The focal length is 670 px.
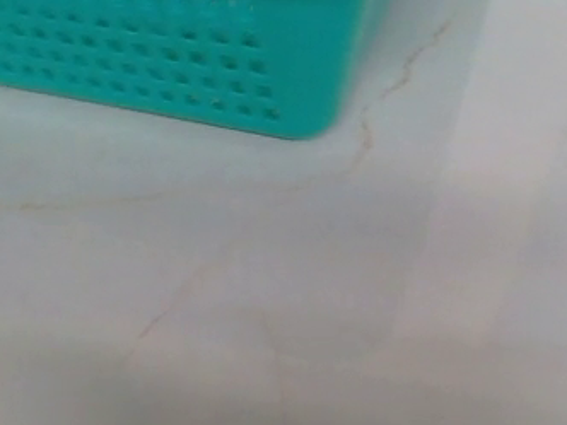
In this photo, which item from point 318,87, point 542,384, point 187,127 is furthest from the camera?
point 187,127

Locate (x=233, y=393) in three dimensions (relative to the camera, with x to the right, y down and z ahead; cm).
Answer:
(-1.5, 5.4, 19.6)

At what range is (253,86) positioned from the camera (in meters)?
0.229

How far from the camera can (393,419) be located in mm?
188

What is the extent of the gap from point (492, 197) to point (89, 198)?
145mm

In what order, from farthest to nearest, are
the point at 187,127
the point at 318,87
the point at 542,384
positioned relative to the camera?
the point at 187,127
the point at 318,87
the point at 542,384

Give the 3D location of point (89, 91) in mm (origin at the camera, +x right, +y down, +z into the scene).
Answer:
(-78, -49, 268)

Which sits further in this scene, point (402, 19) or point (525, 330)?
point (402, 19)

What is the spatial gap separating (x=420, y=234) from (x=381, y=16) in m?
0.119

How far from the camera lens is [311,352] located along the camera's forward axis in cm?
20.3

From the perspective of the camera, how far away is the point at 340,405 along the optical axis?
0.192 metres

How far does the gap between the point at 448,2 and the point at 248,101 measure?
119mm

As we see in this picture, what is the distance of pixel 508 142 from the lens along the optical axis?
0.248 meters

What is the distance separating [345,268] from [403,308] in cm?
2.3

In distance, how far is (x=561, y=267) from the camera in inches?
8.42

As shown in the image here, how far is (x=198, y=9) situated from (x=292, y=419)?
0.122 metres

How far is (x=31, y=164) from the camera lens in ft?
0.865

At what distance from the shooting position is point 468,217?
0.751ft

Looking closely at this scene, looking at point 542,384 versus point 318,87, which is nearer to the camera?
point 542,384

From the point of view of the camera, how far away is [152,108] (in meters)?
0.265

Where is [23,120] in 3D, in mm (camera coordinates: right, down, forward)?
(-110, -39, 280)

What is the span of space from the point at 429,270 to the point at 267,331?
0.056m
